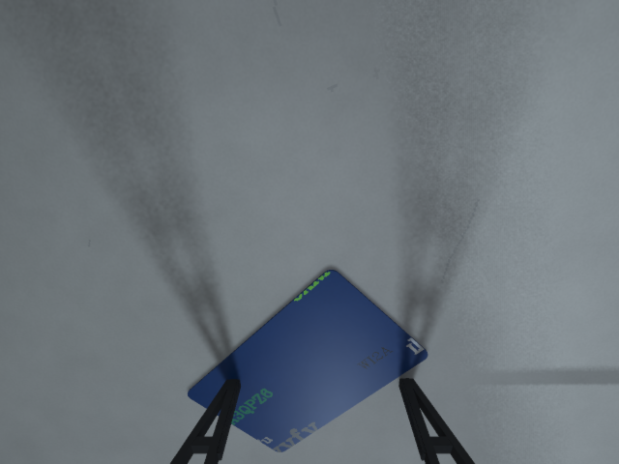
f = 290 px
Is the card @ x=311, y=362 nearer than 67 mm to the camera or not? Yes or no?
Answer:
no
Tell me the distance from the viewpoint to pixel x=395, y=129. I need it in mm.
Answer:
80 mm
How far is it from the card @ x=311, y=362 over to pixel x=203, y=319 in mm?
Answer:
45 mm
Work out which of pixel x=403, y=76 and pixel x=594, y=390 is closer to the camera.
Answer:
pixel x=403, y=76
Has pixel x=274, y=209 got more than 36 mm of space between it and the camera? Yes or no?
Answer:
yes
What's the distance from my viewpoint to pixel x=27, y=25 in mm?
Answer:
73 mm
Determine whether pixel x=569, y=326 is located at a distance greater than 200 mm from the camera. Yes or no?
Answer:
no
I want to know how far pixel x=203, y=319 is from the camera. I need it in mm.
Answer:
107 mm
